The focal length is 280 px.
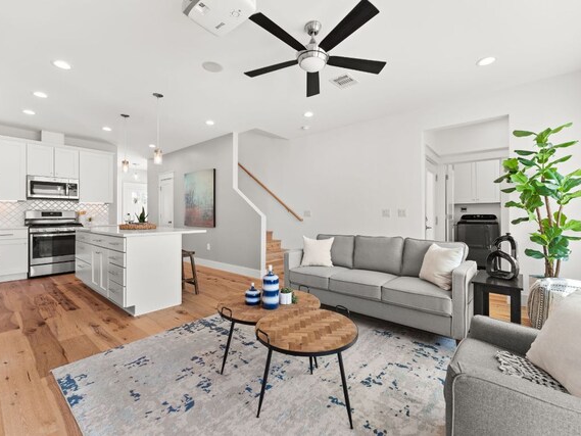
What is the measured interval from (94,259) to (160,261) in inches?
46.2

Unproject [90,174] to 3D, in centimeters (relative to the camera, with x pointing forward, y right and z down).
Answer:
(560, -400, -88)

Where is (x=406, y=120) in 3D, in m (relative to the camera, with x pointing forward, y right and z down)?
(4.41, 1.80, -1.51)

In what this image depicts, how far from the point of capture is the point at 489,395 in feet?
3.11

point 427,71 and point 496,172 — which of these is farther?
point 496,172

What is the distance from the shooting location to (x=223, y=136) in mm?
5596

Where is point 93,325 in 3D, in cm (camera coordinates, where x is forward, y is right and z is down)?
(286, -201, 109)

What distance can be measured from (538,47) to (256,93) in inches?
116

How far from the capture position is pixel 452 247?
9.69ft

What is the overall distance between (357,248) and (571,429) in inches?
110

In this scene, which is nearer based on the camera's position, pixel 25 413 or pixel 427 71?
pixel 25 413

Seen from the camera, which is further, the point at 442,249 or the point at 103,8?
the point at 442,249

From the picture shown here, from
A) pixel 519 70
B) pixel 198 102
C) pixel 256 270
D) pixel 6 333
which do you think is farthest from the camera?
pixel 256 270

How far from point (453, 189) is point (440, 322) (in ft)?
15.0

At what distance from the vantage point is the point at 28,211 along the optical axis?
198 inches

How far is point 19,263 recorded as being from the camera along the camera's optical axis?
462cm

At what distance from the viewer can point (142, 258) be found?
10.3 feet

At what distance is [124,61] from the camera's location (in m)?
2.87

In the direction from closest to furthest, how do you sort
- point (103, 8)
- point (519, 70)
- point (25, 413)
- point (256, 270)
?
1. point (25, 413)
2. point (103, 8)
3. point (519, 70)
4. point (256, 270)

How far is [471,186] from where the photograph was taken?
5988mm

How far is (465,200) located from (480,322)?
518 cm

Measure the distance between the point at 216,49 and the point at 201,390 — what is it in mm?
2846

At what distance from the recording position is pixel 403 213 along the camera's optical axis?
4.43 meters
